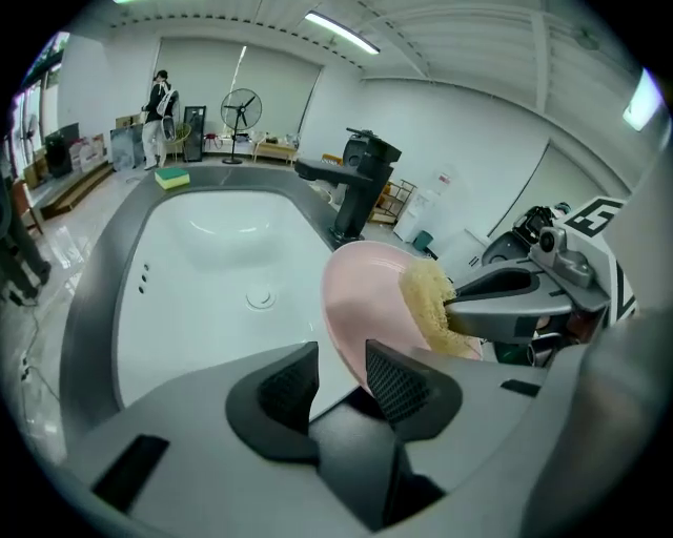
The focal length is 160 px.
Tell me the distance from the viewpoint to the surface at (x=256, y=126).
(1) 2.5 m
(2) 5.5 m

(1) 2.5 m

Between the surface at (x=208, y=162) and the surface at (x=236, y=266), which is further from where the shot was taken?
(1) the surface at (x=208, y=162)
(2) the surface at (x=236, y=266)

(1) the surface at (x=208, y=162)

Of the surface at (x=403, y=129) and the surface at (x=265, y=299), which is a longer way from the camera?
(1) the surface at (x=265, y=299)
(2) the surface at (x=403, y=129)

(2) the surface at (x=403, y=129)

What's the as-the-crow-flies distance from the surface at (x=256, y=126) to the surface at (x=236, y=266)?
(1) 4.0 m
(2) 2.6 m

(1) 4.0 m

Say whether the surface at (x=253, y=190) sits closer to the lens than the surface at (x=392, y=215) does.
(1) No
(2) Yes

(2) Yes

